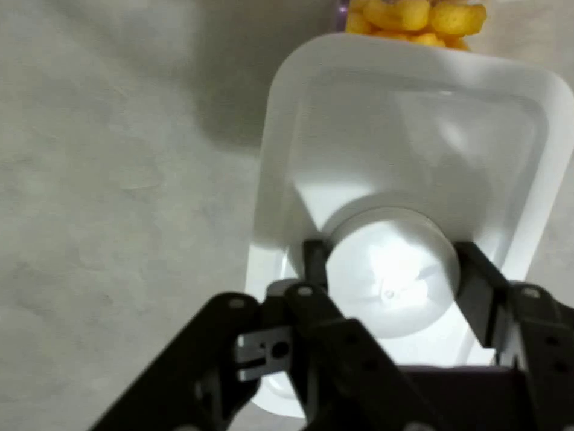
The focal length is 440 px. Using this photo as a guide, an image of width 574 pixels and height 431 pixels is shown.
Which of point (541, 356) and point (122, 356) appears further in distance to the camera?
point (122, 356)

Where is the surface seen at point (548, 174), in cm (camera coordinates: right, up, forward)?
(8.8, 1.4, 14.5)

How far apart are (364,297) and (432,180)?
1.91 inches

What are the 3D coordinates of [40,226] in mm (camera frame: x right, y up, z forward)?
(-197, -9, 369)

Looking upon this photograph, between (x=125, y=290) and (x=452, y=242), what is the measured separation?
0.308 meters

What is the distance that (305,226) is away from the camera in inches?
6.37

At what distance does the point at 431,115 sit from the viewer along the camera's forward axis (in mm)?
143

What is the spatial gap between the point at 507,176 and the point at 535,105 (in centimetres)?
2.5

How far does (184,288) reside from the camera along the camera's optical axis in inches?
15.18

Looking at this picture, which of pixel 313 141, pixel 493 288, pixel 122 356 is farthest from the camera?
pixel 122 356

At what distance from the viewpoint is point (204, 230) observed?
36.4 cm

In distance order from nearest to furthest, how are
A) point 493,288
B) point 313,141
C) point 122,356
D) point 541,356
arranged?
point 541,356 < point 493,288 < point 313,141 < point 122,356

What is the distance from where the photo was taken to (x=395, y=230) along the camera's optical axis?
0.150m

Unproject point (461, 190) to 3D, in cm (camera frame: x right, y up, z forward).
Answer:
(6.1, 0.9, 15.2)

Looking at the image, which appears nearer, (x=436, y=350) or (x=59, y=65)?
(x=436, y=350)

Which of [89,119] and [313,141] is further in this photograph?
[89,119]

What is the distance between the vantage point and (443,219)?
15.6 centimetres

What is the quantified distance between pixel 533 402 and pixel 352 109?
100 mm

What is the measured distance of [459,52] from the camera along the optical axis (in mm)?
134

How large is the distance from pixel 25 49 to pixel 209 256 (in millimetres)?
196

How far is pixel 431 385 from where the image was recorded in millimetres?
89

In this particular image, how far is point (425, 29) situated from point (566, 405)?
0.761ft

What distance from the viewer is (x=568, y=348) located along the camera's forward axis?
0.295ft
